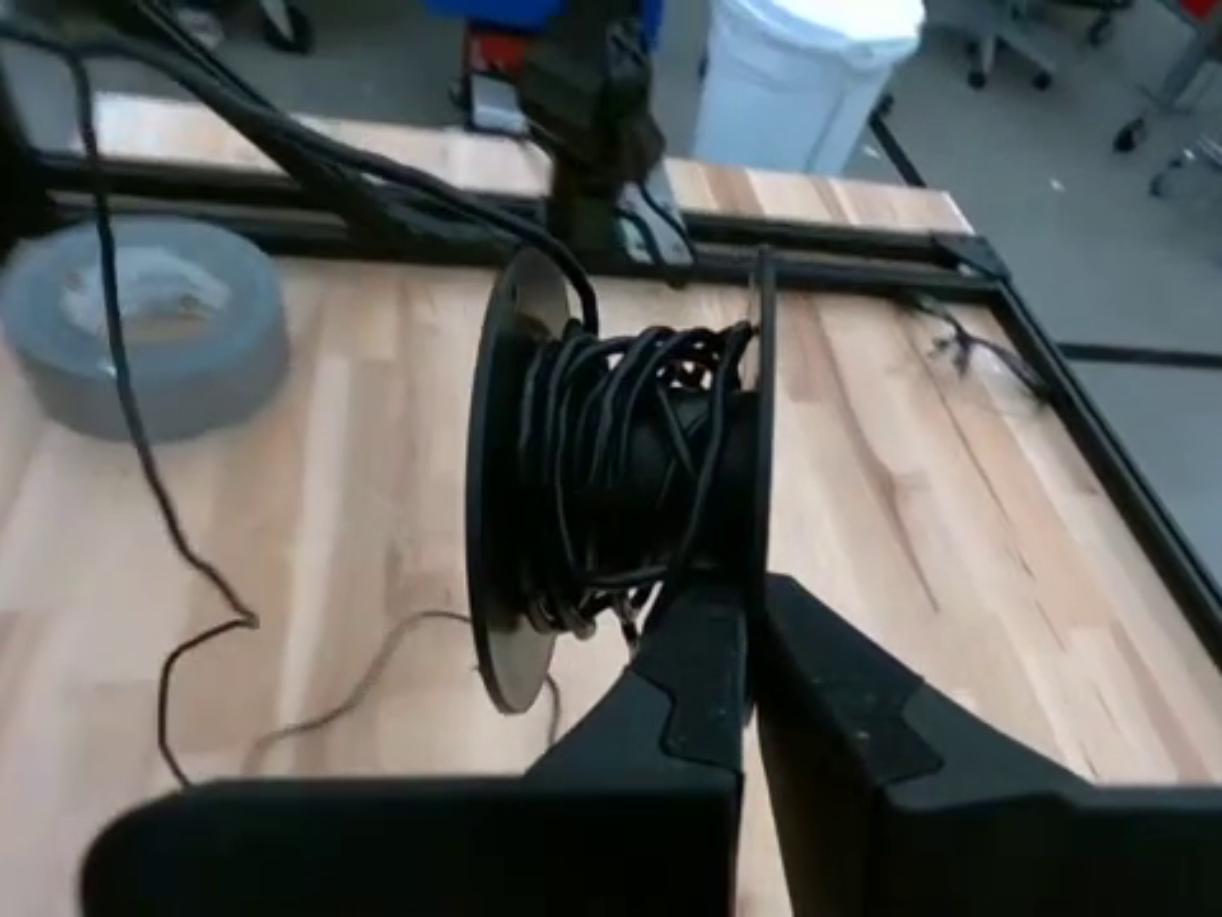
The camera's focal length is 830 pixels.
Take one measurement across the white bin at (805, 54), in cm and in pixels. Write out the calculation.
Physical size ≈ 37.1 cm
Opposite edges: (706, 70), (881, 88)
Apparent size = √((881 − 706)² + (88 − 70)²) = 176 px
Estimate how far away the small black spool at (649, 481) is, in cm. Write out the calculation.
Physical size ≈ 4.2 cm
Opposite edges: (467, 481), (770, 481)
Apparent size = 770 − 467 = 303 px
Distance from the camera = focal length × physical size ÷ apparent size = 830 × 4.2 ÷ 303 = 11.5 cm
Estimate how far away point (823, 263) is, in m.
0.675
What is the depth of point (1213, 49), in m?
2.874
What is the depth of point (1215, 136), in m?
3.019
